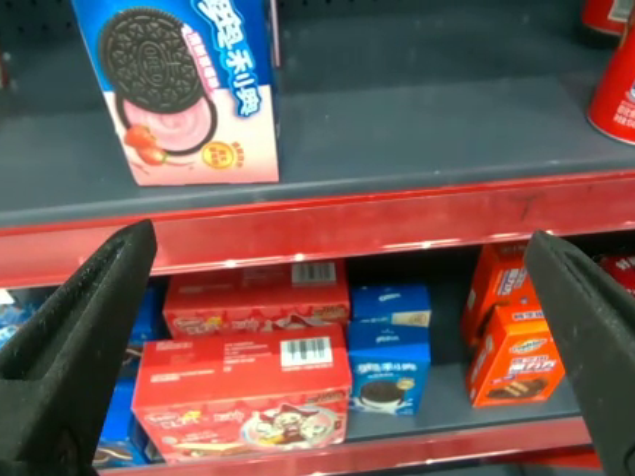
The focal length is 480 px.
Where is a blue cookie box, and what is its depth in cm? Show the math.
Location: (394, 304)
Opposite edges: (352, 305), (429, 305)
Apparent size = 429 − 352 = 77 px
Actual size ≈ 9.8 cm
Distance = focal length × actual size ÷ apparent size = 480 × 9.8 ÷ 77 = 61.1 cm
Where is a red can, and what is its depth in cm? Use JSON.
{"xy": [612, 24], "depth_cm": 39.9}
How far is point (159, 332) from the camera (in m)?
0.658
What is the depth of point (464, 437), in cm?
63.3
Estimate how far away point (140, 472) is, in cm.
61.5
